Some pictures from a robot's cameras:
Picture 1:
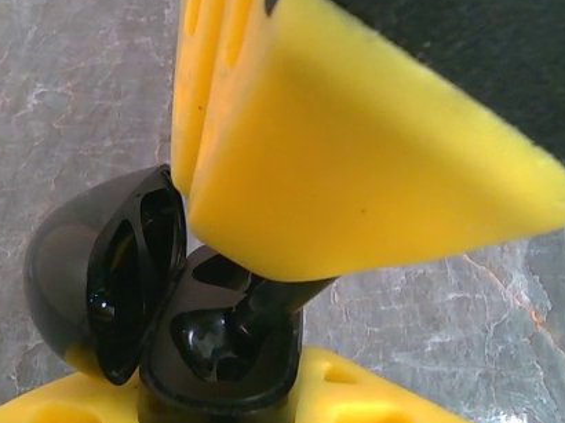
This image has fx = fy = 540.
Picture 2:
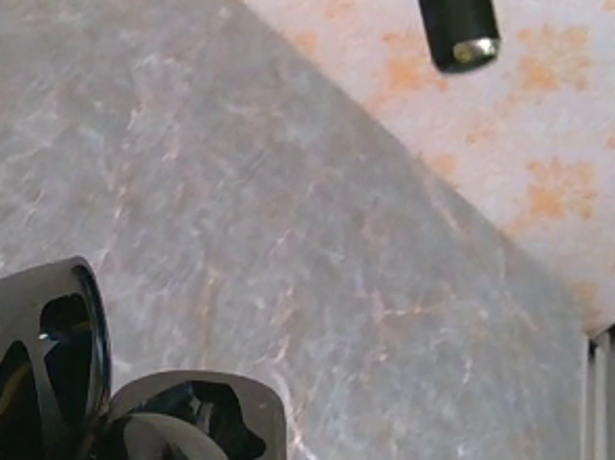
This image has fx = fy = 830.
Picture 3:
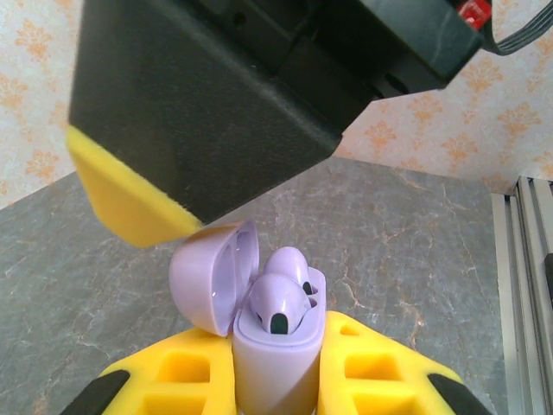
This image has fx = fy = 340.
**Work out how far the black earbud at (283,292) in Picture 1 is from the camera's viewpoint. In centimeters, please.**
approx. 7.3 centimeters

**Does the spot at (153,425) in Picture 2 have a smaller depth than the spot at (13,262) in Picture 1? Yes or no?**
yes

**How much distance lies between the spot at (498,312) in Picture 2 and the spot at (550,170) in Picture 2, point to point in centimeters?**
approx. 17.1 centimeters

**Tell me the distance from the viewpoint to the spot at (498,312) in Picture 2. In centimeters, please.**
approx. 51.4 centimeters

